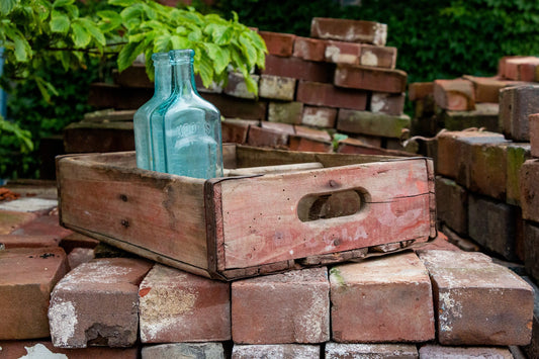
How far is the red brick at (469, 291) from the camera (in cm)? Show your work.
Endpoints: (433, 297), (534, 297)
Actual span ≈ 27.9 cm
Apparent span = 534 - 433 = 101 px
Focal length ≈ 590 px
Distance from the camera = focal length * actual span / apparent span = 590 * 27.9 / 101 = 163.0 cm
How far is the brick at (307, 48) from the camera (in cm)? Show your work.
Endpoints: (293, 47), (325, 51)
Actual span ≈ 21.9 cm
Apparent span = sqrt((325 - 293)^2 + (51 - 47)^2) = 32 px
Distance from the camera = focal length * actual span / apparent span = 590 * 21.9 / 32 = 403.8 cm
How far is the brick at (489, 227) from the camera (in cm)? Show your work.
Endpoints: (469, 195), (514, 259)
Actual span ≈ 37.5 cm
Apparent span = sqrt((514 - 469)^2 + (259 - 195)^2) = 78 px
Distance from the camera = focal length * actual span / apparent span = 590 * 37.5 / 78 = 283.7 cm
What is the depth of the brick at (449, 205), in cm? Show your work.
Endpoints: (436, 176), (466, 235)
Actual span ≈ 38.0 cm
Apparent span = sqrt((466 - 436)^2 + (235 - 176)^2) = 66 px
Distance from the camera = focal length * actual span / apparent span = 590 * 38.0 / 66 = 339.7 cm
